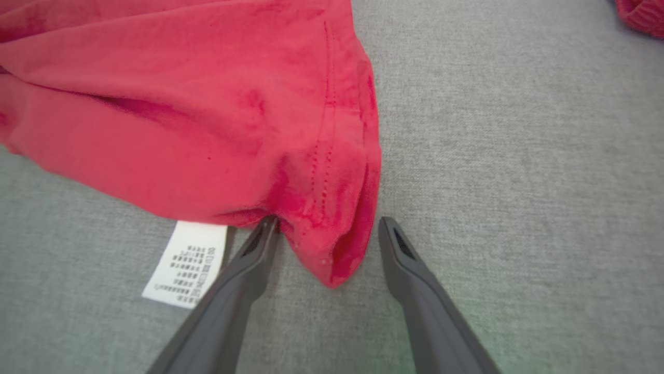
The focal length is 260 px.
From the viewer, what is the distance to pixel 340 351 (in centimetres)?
8.1

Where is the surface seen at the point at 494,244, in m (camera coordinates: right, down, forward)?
(0.058, 0.020, 0.090)

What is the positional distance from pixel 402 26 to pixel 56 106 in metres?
0.208

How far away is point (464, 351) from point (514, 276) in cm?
4.4

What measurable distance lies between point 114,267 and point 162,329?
3.7 cm

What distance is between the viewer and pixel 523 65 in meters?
0.134

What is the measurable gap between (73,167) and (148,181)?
0.047m

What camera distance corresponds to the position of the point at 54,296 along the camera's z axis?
100mm

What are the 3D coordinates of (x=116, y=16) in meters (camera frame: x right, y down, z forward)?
(-0.148, -0.117, 0.168)

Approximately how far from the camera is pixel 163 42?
15.0cm

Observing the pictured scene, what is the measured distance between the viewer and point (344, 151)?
0.093 m

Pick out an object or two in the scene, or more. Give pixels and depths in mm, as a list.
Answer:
- white care label (189, 262): 98 mm

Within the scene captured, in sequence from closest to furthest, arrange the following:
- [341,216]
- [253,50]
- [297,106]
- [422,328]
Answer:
[422,328]
[341,216]
[297,106]
[253,50]

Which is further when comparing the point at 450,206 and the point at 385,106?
the point at 385,106

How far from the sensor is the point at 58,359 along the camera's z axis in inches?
3.47

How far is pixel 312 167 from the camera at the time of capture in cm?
9.1

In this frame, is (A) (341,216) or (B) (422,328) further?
(A) (341,216)

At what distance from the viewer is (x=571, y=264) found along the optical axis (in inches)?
3.30
